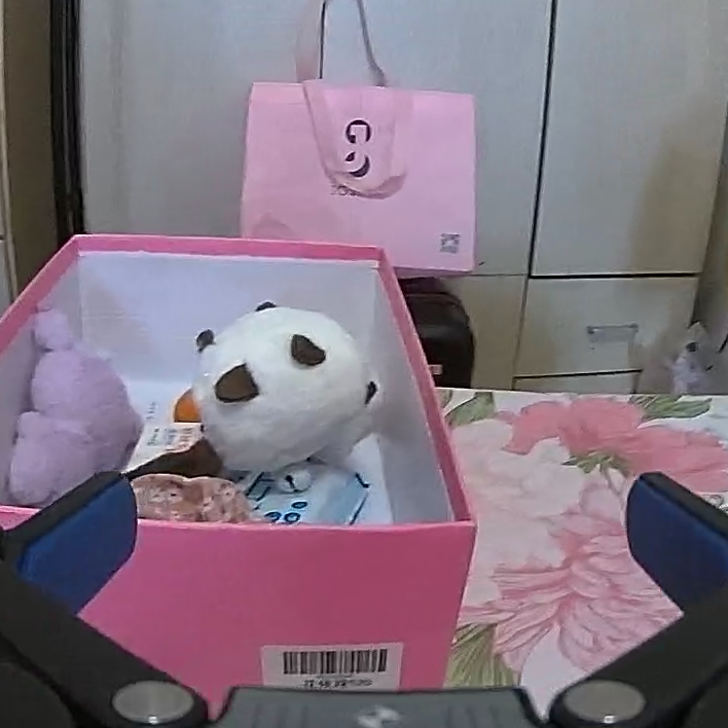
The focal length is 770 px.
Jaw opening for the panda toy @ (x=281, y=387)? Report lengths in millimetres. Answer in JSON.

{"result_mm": 83}

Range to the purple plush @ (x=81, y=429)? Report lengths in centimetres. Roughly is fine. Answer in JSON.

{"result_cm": 37}

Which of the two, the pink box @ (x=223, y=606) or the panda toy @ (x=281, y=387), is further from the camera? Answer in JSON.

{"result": "panda toy"}

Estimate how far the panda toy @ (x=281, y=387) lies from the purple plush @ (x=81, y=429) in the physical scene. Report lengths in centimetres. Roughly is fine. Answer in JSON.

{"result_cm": 12}

